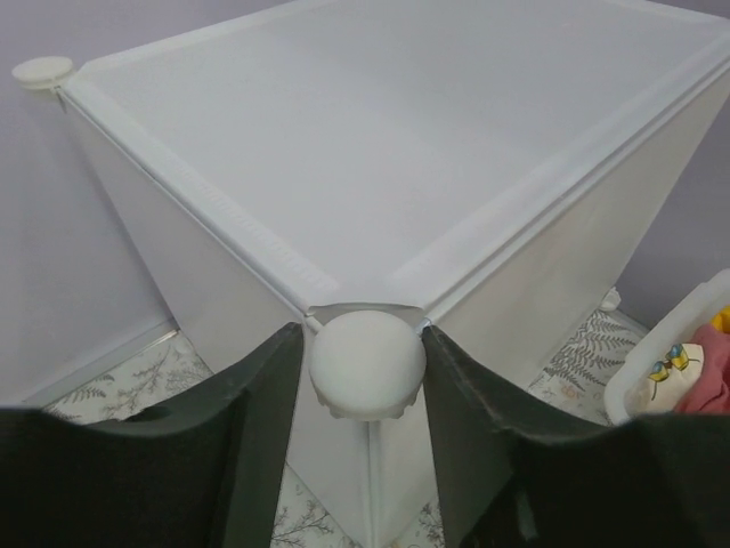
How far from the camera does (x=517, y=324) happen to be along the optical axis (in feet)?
0.84

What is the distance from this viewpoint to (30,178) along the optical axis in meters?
0.37

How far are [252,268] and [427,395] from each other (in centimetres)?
7.9

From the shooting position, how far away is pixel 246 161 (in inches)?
8.30

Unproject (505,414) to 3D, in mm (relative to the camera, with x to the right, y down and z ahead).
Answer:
(24, 23, 77)

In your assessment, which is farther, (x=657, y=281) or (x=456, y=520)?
(x=657, y=281)

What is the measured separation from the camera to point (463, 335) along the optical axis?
0.19 metres

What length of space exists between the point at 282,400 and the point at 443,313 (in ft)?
0.21

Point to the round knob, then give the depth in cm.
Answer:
(367,363), 12.9 cm

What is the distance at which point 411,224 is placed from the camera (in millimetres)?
178

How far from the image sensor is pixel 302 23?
0.34m

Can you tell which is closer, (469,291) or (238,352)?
(469,291)

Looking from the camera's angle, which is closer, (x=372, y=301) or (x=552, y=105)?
(x=372, y=301)

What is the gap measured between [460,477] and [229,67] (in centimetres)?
28.5

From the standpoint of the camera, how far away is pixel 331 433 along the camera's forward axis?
21.4 cm

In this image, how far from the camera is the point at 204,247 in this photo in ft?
0.66

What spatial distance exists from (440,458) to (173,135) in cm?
20.5

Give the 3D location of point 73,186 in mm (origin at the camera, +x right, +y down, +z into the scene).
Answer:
(-266, -84, 396)
